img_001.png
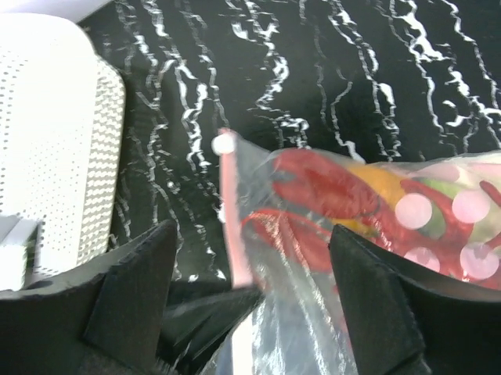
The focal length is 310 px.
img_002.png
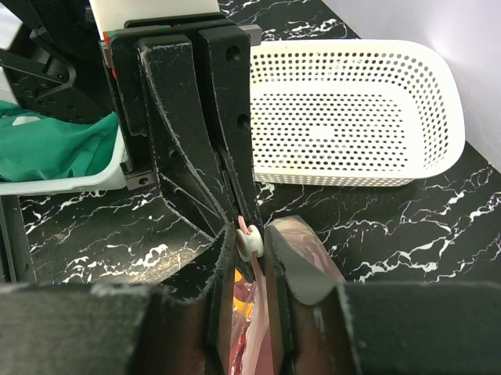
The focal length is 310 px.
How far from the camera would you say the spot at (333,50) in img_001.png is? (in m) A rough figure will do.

0.36 metres

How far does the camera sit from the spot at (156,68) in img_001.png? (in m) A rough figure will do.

0.42 metres

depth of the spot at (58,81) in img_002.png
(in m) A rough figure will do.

0.22 metres

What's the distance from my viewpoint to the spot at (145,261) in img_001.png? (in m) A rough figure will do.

0.10 metres

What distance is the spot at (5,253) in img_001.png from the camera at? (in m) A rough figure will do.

0.47 metres

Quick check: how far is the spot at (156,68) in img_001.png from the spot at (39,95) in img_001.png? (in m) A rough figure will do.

0.20 metres

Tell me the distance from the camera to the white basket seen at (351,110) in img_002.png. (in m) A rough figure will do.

0.53 metres

